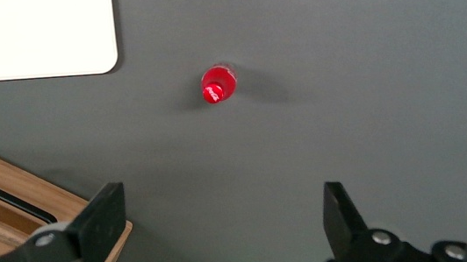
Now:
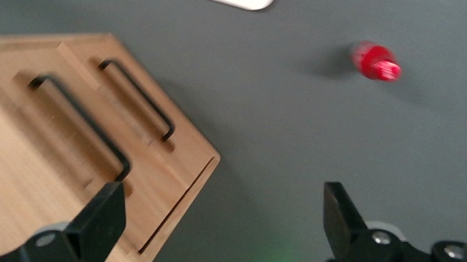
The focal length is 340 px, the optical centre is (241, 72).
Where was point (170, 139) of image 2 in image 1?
hidden
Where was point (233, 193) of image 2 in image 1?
[159, 253]
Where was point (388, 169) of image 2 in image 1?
[289, 170]
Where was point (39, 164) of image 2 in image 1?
out of view
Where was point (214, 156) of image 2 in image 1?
hidden
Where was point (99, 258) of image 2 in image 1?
on the gripper
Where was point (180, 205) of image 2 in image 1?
out of view
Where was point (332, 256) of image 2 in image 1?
on the gripper
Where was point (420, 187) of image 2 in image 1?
[323, 174]
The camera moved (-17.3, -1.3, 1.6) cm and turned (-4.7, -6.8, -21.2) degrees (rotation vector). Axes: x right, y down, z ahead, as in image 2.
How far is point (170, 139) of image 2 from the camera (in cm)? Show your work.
Same point in image 1: hidden, so can't triangulate
Depth: about 57.9 cm
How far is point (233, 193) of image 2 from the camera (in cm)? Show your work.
Same point in image 1: (159, 253)
Lens distortion: small
Corrected for the turn = (159, 253) rotated by (4.7, 6.8, 21.2) degrees = (151, 183)
Parallax in x = 151 - 233 = -82 px
Pixels from centre = 151 - 241 = -90 px
Depth = (focal length * move right - pixels from centre * move ahead) / parallax = (340 * (-17.3) - (-90) * 1.6) / (-82) = (-5882 - (-144)) / (-82) = -5738 / (-82) = 70.0 cm
